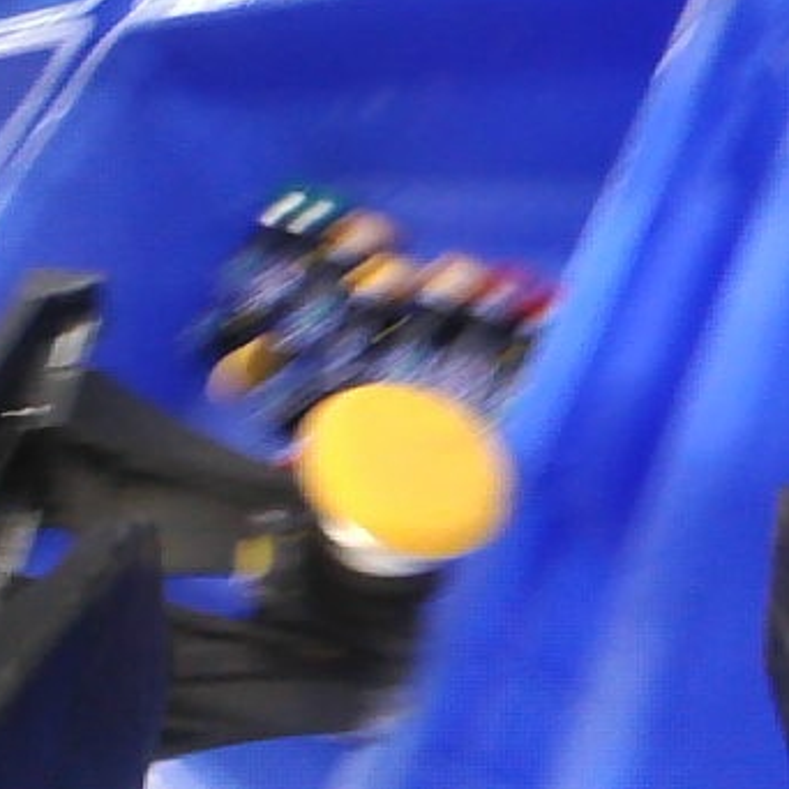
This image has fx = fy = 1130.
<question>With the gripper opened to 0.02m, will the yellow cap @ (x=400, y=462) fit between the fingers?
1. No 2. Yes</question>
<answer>1.</answer>
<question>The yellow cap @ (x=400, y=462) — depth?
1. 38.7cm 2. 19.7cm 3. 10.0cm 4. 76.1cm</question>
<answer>2.</answer>
